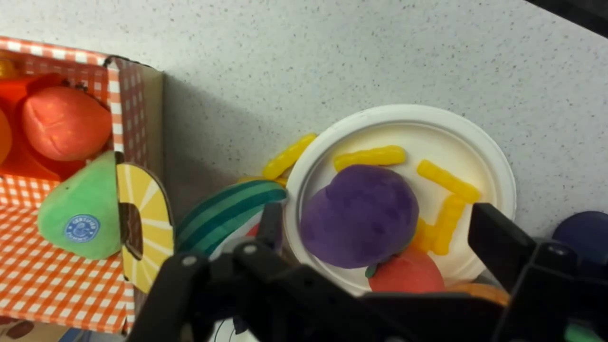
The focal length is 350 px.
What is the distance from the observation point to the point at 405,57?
0.801 feet

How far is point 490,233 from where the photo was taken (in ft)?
0.460

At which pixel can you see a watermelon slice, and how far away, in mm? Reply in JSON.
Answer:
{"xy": [228, 213], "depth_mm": 238}

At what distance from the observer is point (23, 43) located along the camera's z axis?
0.538 ft

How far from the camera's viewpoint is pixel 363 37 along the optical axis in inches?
9.51

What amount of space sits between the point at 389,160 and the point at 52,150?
0.761 feet

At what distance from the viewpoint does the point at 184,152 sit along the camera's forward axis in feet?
0.937

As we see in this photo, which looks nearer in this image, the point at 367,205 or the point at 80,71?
the point at 367,205

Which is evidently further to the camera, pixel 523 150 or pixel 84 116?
pixel 523 150

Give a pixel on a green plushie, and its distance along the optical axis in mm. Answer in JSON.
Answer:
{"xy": [85, 211], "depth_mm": 239}

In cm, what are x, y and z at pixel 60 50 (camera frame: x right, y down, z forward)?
(-11.5, -5.7, 16.4)

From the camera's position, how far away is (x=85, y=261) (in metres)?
0.268

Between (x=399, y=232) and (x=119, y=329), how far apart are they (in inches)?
7.68

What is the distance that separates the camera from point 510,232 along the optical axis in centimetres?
12.7

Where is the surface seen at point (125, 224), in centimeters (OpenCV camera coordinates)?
(-10.2, 3.0, 19.8)

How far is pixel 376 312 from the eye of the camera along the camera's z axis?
7.9cm

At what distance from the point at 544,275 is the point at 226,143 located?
9.09 inches

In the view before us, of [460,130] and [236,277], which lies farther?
[460,130]

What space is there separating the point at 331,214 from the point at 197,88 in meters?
0.139
